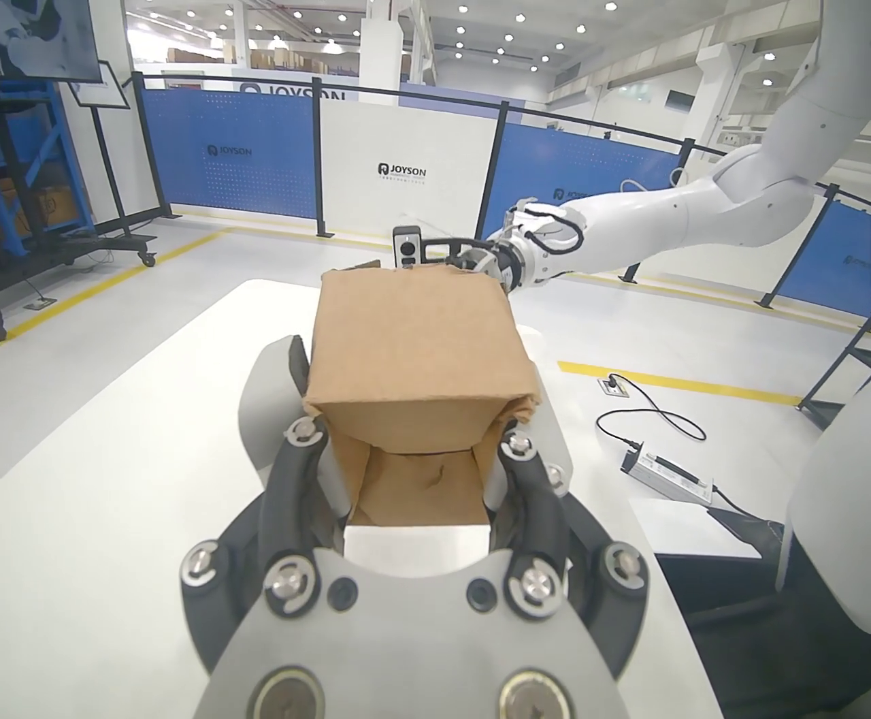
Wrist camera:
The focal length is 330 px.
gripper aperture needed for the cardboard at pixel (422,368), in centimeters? Approx. 6.9 centimeters
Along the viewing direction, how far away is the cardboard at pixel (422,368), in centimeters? Approx. 10.5 centimeters
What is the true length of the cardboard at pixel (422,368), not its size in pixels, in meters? Approx. 0.103 meters
